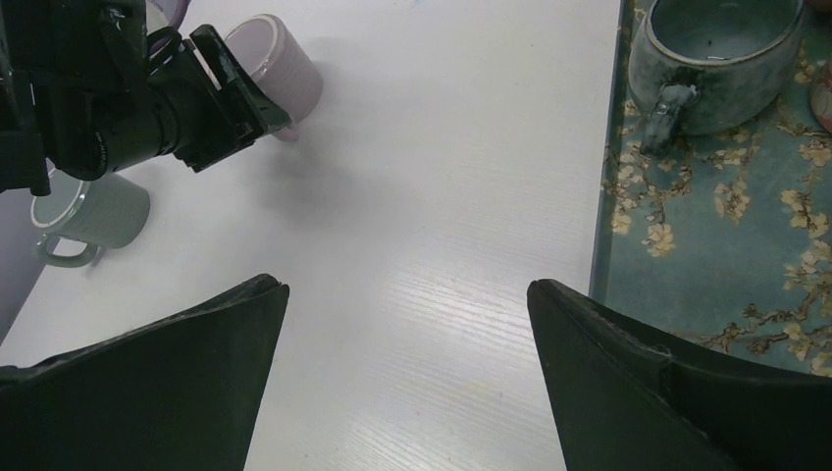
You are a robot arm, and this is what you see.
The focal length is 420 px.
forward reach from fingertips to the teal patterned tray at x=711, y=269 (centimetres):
8.5
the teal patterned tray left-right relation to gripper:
right
